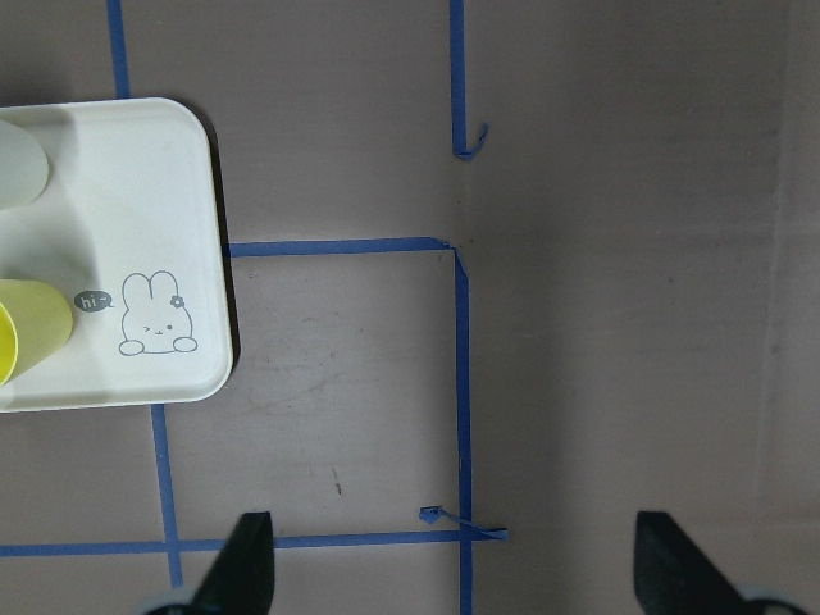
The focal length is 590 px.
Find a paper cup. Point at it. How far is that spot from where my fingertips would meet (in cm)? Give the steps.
Where the fingertips would meet: pixel (459, 523), depth ≈ 16.0 cm
Paper cup: pixel (23, 163), depth ≈ 39.9 cm
Ahead = object depth - fingertip depth = 39.9 - 16.0 = 23.9 cm
Right of the fingertips ≈ -27.5 cm
Down from the fingertips ≈ -15.7 cm
Distance = sqrt(ahead^2 + right^2 + down^2) = sqrt(23.9^2 + (-27.5)^2 + (-15.7)^2) = 39.7 cm
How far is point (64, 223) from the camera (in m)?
0.438
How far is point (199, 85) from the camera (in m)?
0.424
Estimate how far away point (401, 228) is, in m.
0.444
